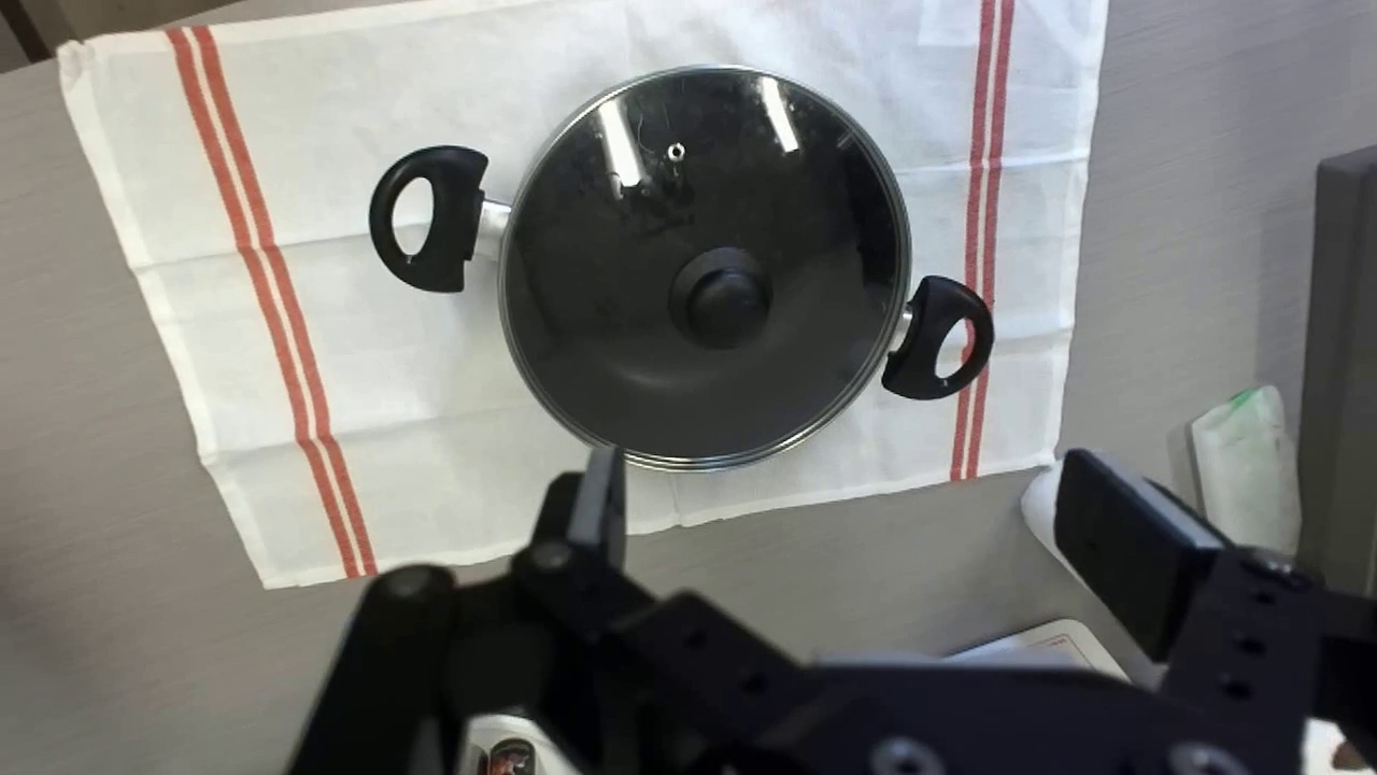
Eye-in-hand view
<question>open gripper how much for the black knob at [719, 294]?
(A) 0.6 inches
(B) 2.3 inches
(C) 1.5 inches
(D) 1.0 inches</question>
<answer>(B) 2.3 inches</answer>
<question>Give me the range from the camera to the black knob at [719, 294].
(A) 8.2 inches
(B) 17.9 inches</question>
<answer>(B) 17.9 inches</answer>
